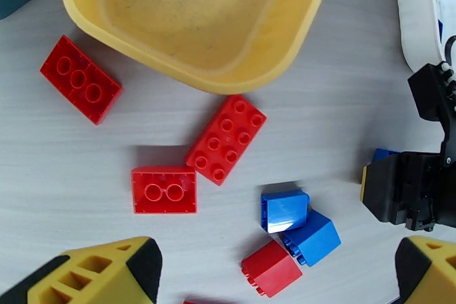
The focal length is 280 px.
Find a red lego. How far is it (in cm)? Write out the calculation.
Location: (225, 138)
Edge pixels: (201, 173), (250, 103)
Apparent span = √((250 − 201)² + (173 − 103)²) = 85 px
Real span ≈ 6.3 cm
Depth = focal length × real span / apparent span = 280 × 6.3 / 85 = 20.8 cm
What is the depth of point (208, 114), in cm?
21.2
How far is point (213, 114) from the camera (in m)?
0.214
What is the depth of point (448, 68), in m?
0.205
